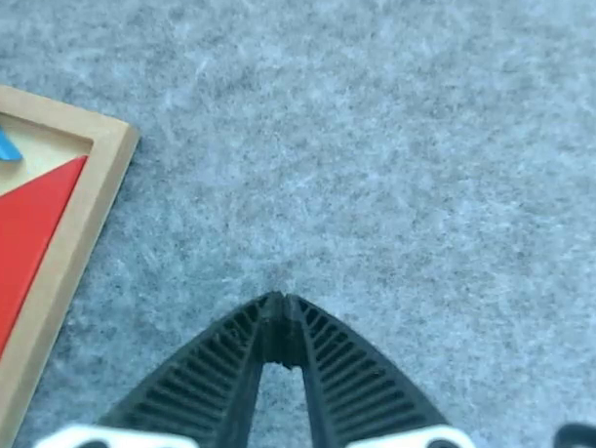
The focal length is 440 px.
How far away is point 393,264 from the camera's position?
137 mm

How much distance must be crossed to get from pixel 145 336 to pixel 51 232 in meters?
0.04

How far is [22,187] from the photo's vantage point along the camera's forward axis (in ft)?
0.49

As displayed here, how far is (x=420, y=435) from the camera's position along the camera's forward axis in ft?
0.25

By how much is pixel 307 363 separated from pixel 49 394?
3.81 inches

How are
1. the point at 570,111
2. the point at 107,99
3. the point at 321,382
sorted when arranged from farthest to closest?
the point at 107,99 > the point at 570,111 > the point at 321,382

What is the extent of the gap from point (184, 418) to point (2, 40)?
0.560ft

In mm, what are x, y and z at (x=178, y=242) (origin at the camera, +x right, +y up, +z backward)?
(-40, -6, -148)

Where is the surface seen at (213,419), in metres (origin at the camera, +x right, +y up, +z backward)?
(-0.016, -0.036, -0.082)

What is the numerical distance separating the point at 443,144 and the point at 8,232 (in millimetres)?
144

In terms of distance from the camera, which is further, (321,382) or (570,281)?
(570,281)

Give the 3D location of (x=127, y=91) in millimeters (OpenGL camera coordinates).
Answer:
(-62, 48, -163)

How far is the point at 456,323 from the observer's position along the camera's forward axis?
0.429ft

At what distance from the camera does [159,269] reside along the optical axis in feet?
0.48

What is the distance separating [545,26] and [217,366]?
146 millimetres

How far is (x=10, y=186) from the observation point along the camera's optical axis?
0.16 meters

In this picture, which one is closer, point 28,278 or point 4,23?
point 28,278

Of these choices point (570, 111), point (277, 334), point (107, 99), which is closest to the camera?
point (277, 334)

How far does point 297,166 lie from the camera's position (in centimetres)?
14.7

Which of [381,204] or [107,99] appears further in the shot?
[107,99]

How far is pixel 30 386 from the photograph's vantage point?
14.2cm

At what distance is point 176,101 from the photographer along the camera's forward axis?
15.9cm
